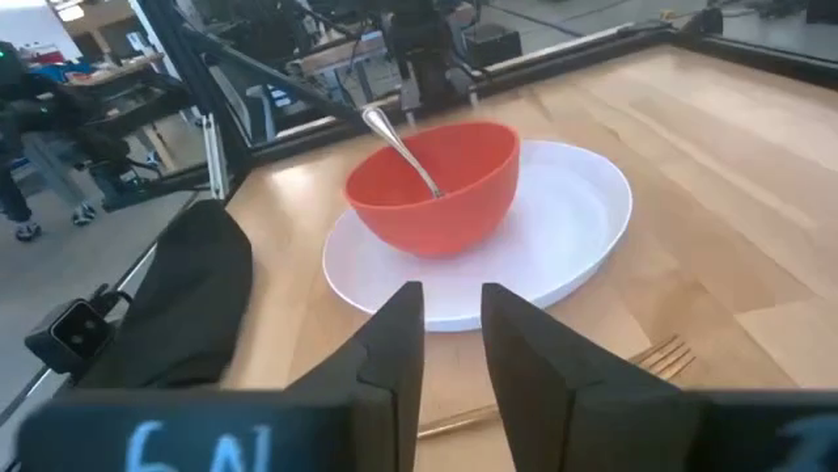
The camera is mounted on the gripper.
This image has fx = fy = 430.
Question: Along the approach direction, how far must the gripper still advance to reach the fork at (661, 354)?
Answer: 10.4 cm

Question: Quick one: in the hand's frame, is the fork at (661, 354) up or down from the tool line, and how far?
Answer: 9.0 cm down

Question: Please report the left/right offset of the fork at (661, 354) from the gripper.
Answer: 12.6 cm right

